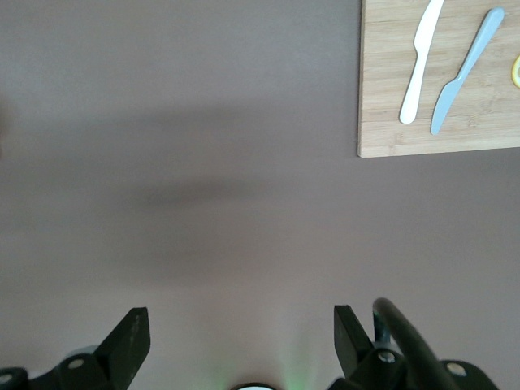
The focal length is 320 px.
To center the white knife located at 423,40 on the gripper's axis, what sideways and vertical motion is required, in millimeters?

right by 235mm / up by 241mm

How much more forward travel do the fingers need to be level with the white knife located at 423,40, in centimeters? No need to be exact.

around 29cm

